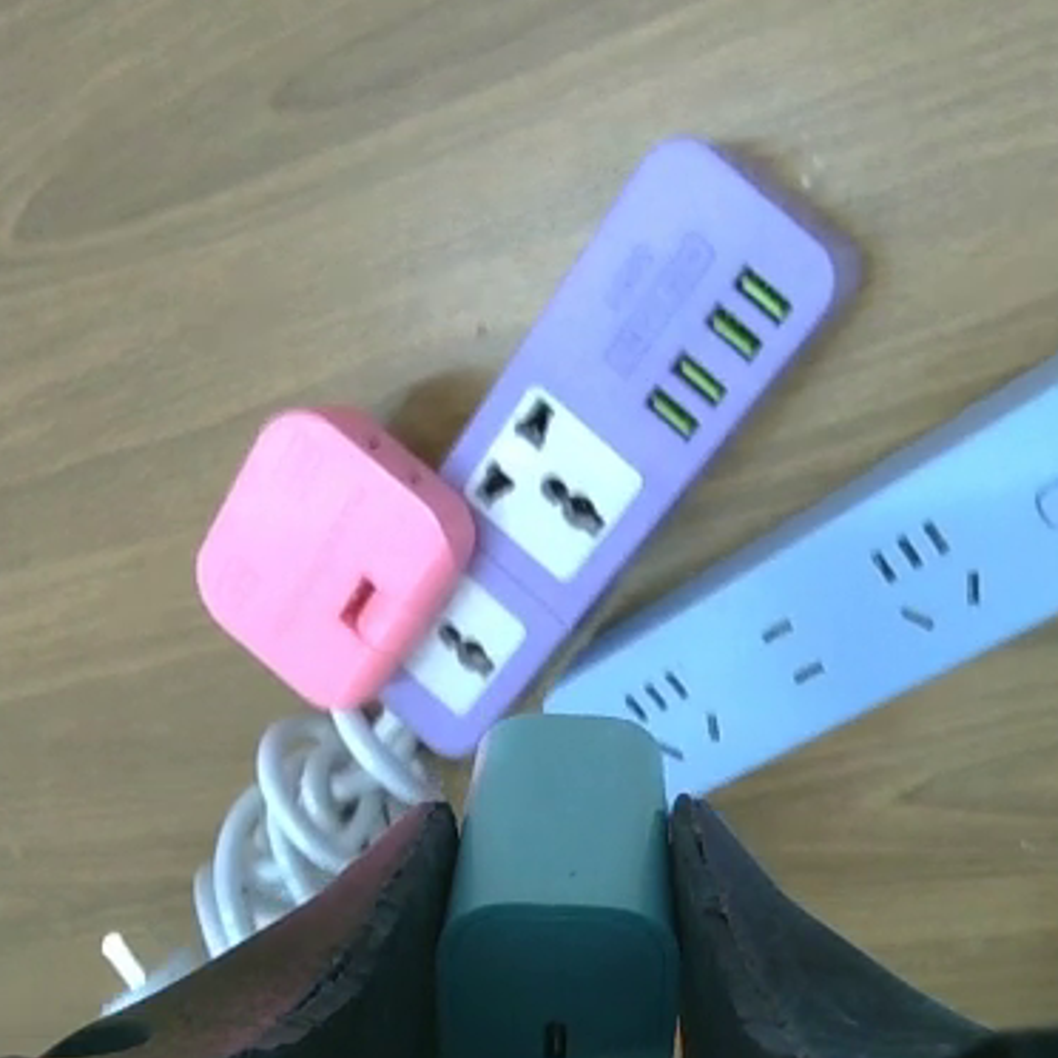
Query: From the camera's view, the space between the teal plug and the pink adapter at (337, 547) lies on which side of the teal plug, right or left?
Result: left
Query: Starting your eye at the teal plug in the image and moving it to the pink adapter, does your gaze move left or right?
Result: left
